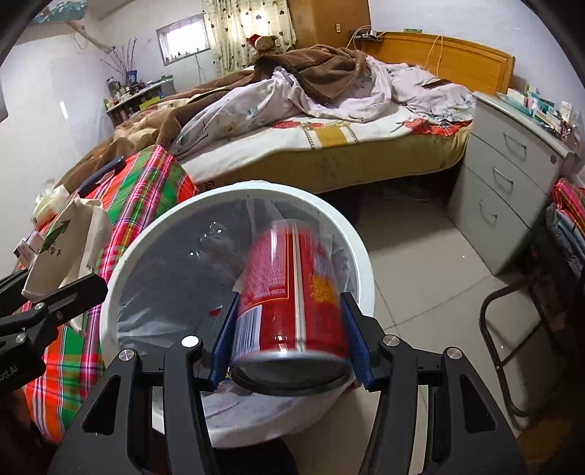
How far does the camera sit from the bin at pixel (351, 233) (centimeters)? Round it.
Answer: Approximately 17 cm.
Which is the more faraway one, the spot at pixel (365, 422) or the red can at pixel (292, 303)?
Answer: the spot at pixel (365, 422)
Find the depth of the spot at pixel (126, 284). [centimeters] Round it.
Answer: Maybe 19 cm.
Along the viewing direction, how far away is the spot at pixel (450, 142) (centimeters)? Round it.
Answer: 58 cm from the camera.
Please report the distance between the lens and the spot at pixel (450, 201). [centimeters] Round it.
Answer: Somewhere near 76 cm.
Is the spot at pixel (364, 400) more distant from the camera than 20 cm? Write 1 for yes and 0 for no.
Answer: 1
